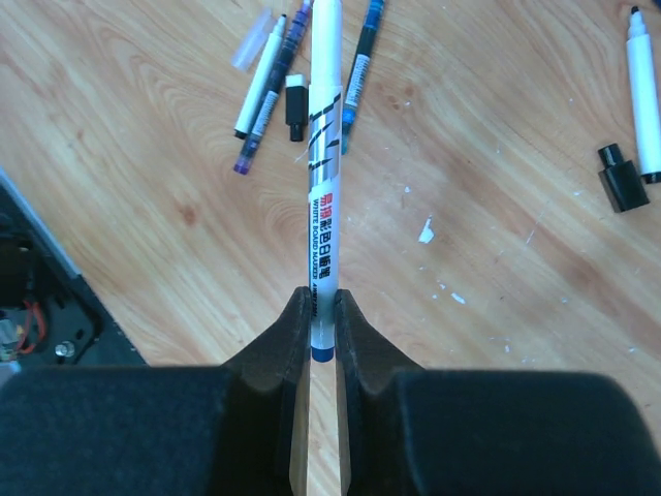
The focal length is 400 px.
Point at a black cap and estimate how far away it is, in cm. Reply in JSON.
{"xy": [621, 180], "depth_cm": 19.4}
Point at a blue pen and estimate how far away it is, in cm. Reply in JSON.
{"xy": [373, 18], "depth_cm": 23.6}
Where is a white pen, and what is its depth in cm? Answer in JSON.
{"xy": [324, 105], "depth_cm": 11.6}
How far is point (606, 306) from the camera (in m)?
0.21
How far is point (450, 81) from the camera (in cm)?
22.9
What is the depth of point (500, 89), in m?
0.22
